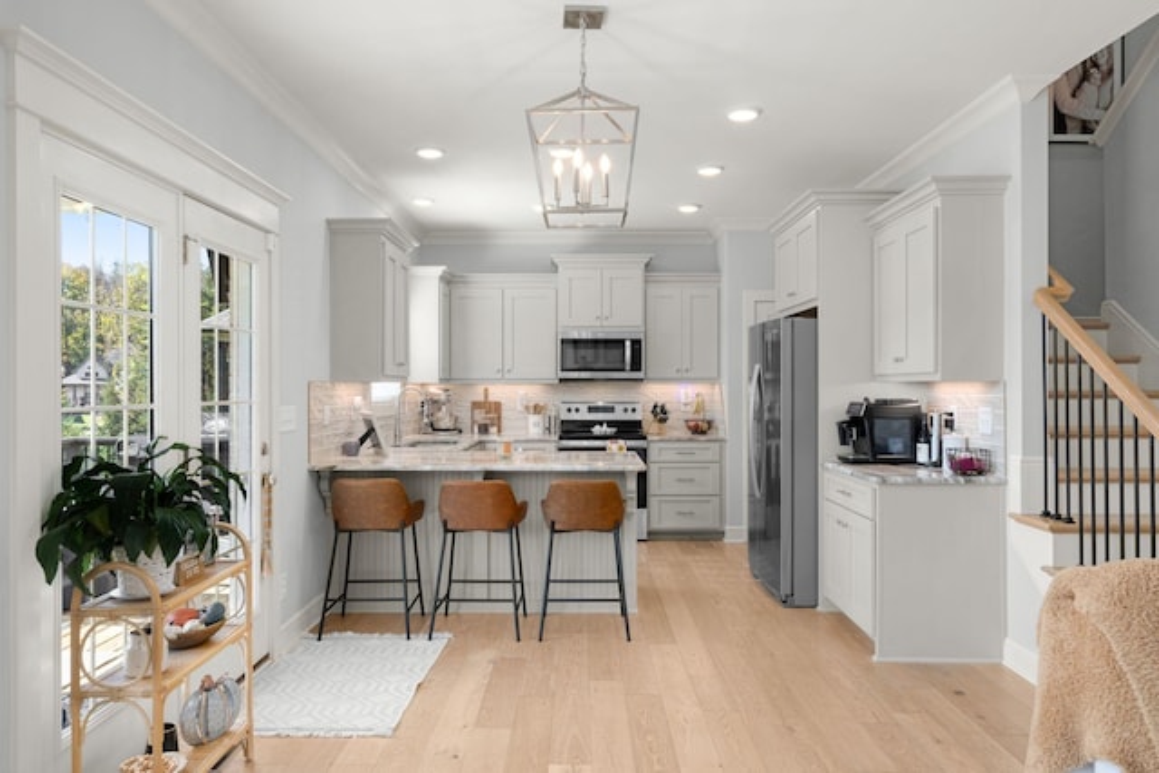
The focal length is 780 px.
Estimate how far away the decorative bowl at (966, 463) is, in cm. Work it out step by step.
Edge pixels: (945, 462), (991, 462)
Actual size ≈ 23.7 cm
Size in pixels = 991 − 945 = 46 px
Distance from the camera = focal length × actual size / size in pixels = 780 × 23.7 / 46 = 401.9 cm
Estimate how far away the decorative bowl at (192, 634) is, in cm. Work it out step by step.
Edge pixels: (167, 645), (224, 625)
Actual size ≈ 19.6 cm
Size in pixels = √((224 − 167)² + (645 − 625)²) = 60 px
Distance from the camera = focal length × actual size / size in pixels = 780 × 19.6 / 60 = 254.8 cm
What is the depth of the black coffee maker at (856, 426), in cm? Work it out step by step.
Edge pixels: (853, 400), (855, 462)
Actual size ≈ 37.8 cm
Size in pixels = √((855 − 853)² + (462 − 400)²) = 62 px
Distance from the camera = focal length × actual size / size in pixels = 780 × 37.8 / 62 = 475.5 cm
